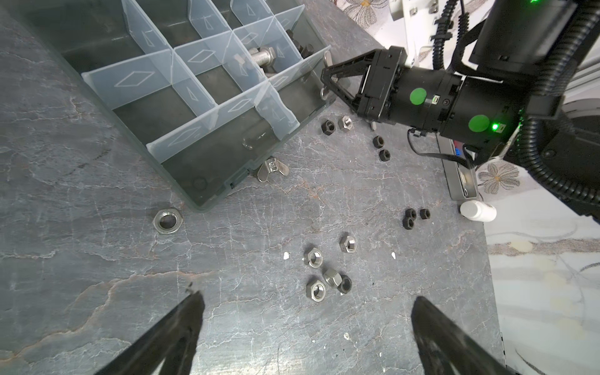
**Question:** If rows were numbered upward starting from the bottom edge, which of the black nut at (328, 127) or the large nut at (348, 241) would be in a lower-numbered row?
[A] the large nut
[B] the black nut
**Answer:** A

**Question:** If a gradient fades the image to black at its top edge, which of the large nut at (348, 241) or the black nut at (328, 127) would be dimmed more?
[A] the black nut
[B] the large nut
**Answer:** A

